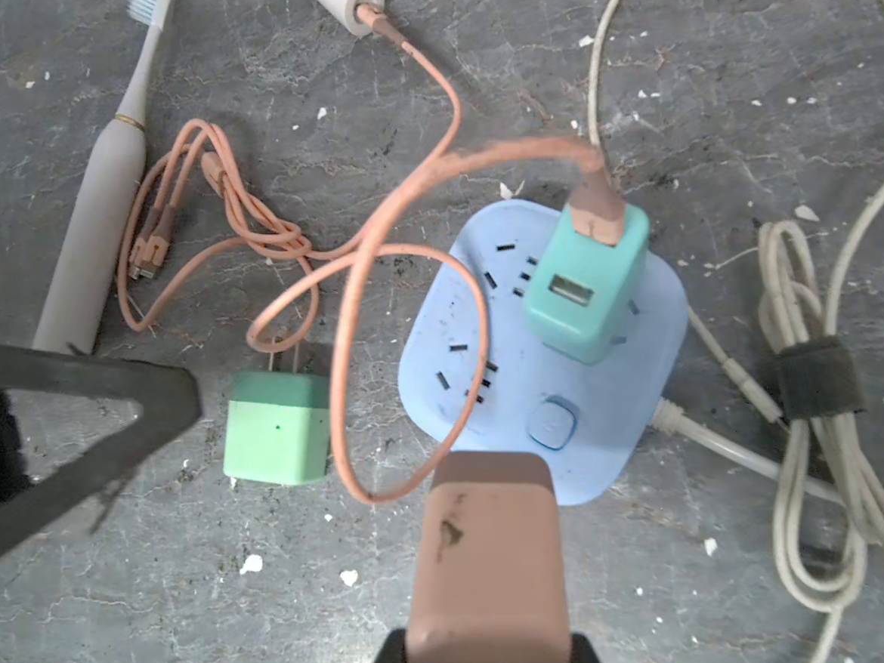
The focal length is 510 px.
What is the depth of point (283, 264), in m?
0.26
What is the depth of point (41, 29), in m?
0.32
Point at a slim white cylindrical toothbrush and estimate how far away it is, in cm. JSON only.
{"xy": [78, 291], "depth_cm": 26.2}
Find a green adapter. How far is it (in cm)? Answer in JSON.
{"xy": [587, 275], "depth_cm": 14.5}
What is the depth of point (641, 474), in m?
0.21
